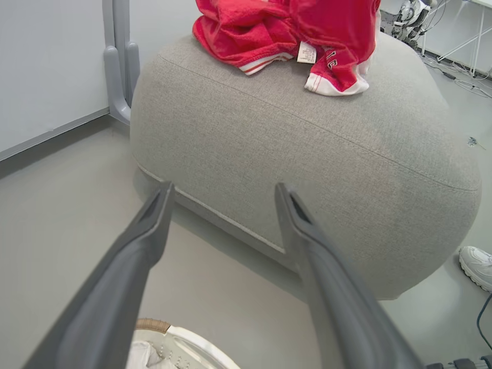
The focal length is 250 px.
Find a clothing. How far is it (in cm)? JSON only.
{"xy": [289, 31], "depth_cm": 34.0}
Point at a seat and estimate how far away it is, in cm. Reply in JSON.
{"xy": [299, 139], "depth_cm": 32.3}
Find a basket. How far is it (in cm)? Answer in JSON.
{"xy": [154, 325], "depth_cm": 26.8}
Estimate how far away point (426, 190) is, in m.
0.294
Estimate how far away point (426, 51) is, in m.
2.968
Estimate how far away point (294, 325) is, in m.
0.451
